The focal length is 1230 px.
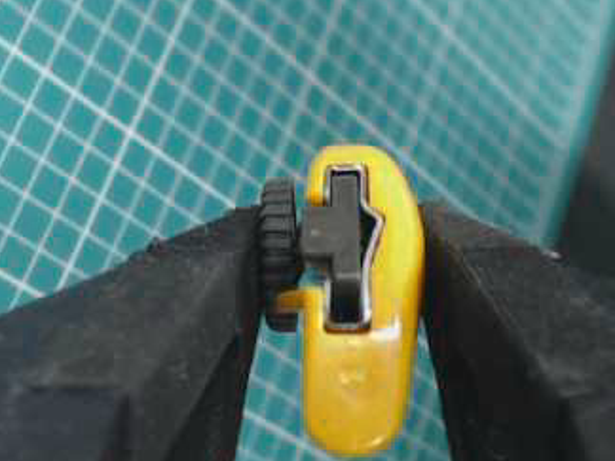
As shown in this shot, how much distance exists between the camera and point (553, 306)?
0.331 ft

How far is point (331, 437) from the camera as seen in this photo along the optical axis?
142 millimetres

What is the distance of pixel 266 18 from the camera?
0.351 m

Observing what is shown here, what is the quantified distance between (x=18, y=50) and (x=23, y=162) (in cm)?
2.7

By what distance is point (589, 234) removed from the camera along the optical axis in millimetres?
488

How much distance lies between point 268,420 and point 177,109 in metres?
0.092

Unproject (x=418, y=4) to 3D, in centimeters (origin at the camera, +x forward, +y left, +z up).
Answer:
(40.0, -3.6, 7.4)

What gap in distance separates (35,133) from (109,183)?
25 millimetres

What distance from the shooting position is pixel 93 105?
31.0cm

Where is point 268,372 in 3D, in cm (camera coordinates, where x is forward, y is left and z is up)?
(35.2, 1.1, -4.0)

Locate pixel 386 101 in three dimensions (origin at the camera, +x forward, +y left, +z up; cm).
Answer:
(38.7, -2.5, 4.1)

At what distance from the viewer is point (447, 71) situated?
0.410 metres

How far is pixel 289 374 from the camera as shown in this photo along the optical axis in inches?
14.08

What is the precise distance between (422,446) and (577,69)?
164 millimetres

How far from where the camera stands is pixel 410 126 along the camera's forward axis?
0.396 meters

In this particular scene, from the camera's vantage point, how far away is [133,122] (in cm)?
31.8

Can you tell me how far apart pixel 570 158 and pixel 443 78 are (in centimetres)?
8.4

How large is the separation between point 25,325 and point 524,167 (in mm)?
363
